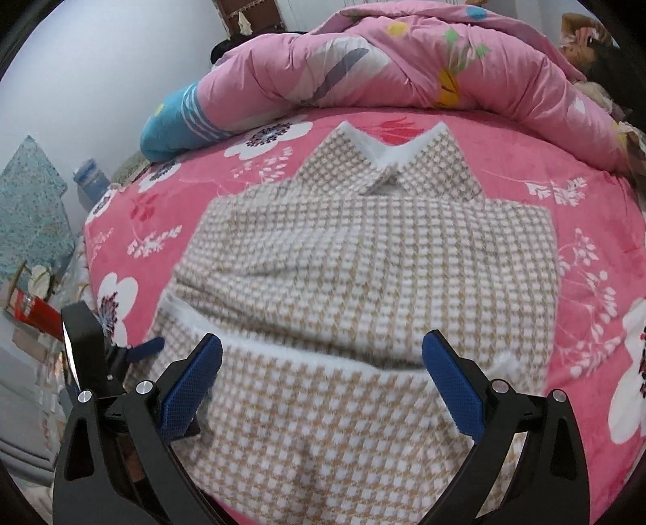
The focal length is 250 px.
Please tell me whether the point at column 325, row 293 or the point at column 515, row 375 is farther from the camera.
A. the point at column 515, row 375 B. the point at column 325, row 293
B
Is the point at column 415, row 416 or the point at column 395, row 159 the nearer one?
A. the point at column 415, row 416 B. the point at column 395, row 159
A
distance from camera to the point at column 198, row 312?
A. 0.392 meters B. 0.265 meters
B
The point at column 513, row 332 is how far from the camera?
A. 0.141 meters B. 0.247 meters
A
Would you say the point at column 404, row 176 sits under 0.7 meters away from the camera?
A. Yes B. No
A
